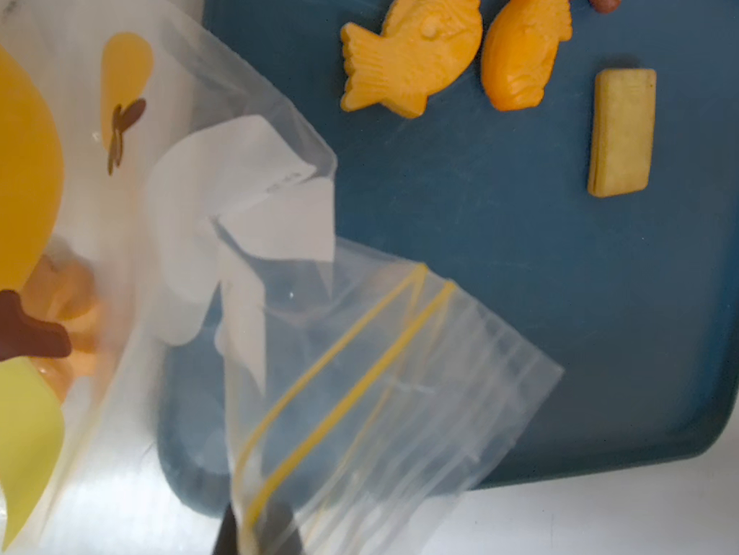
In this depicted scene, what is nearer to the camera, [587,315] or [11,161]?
[11,161]

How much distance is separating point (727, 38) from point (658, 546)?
0.305 m

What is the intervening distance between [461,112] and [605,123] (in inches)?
3.20

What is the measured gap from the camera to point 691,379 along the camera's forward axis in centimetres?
36.1

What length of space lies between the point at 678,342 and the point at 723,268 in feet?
0.179

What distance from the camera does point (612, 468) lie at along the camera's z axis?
1.053ft

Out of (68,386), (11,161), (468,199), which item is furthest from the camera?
(468,199)

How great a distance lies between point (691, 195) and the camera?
1.055ft

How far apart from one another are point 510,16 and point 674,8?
0.126 meters

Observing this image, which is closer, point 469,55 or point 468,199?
point 469,55

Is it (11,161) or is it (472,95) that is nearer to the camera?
(11,161)

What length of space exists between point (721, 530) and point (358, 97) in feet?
1.434

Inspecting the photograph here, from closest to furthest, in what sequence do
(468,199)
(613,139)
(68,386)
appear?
(68,386), (468,199), (613,139)

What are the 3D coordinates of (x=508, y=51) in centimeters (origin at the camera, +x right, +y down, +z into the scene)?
(5.2, -8.4, 20.5)

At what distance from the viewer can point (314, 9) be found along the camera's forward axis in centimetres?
16.8

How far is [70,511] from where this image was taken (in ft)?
0.498

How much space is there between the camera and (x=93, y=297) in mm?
140

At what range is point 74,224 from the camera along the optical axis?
132 mm

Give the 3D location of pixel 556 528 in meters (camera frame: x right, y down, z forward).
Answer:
(0.103, 0.135, 0.320)

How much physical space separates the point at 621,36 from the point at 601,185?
6.9cm

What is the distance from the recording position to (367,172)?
0.630 ft

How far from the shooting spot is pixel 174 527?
0.176 metres

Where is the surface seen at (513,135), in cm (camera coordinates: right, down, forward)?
(6.1, -6.0, 23.2)
